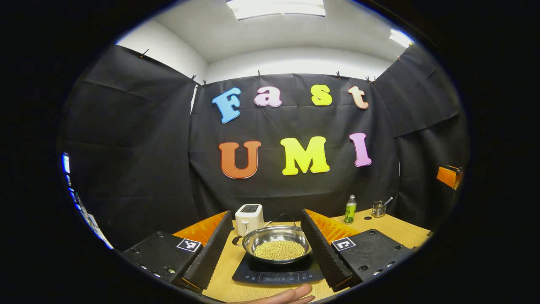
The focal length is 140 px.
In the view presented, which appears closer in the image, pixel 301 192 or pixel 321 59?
pixel 301 192

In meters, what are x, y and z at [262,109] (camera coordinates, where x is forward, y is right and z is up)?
(0.959, -0.043, 0.376)

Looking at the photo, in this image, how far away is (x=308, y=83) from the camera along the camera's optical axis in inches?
38.69

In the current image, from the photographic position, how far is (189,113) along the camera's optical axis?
93.4cm

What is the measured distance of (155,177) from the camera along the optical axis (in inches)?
23.94

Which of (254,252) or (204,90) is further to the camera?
(204,90)

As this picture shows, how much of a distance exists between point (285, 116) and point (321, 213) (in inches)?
32.46

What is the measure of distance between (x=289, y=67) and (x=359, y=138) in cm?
125.7

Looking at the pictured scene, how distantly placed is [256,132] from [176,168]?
647 millimetres

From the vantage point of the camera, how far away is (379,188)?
28.35 inches

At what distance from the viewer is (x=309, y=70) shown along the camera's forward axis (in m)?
1.17

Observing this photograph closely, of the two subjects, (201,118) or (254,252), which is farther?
(201,118)

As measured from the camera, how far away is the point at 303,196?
0.84 meters

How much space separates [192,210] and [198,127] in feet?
2.41

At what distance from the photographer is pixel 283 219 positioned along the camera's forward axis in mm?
825

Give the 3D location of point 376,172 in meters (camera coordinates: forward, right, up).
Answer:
(0.756, 0.806, -0.153)

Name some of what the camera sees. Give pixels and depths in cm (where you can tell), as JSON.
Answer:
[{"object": "induction cooktop", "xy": [276, 272]}, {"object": "toaster", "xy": [249, 218], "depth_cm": 55.7}, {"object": "pot", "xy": [277, 241], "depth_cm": 43.3}]

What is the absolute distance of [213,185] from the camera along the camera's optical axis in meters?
0.90
